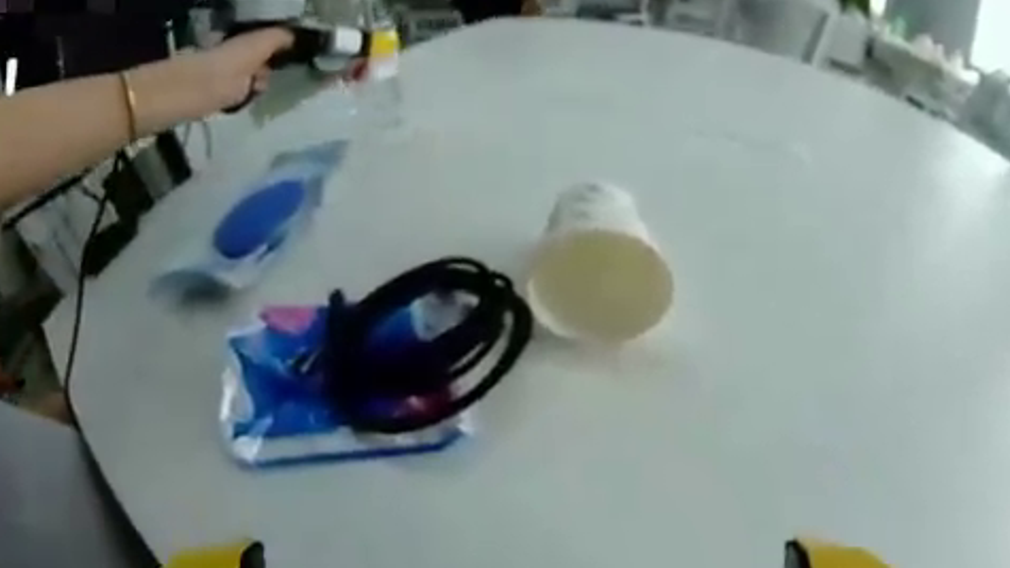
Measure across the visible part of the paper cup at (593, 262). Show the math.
Real size ~ 6.2 cm
Edge pixels: (532, 262), (666, 262)
Size in the image = 666 - 532 = 134 px
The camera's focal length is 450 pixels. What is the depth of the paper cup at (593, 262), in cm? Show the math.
Depth = focal length * real size / size in the image = 450 * 6.2 / 134 = 20.8 cm
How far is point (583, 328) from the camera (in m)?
0.228
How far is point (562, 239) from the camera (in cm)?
19.6
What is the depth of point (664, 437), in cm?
19.8
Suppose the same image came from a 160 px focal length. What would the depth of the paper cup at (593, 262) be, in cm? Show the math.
Depth = focal length * real size / size in the image = 160 * 6.2 / 134 = 7.4 cm
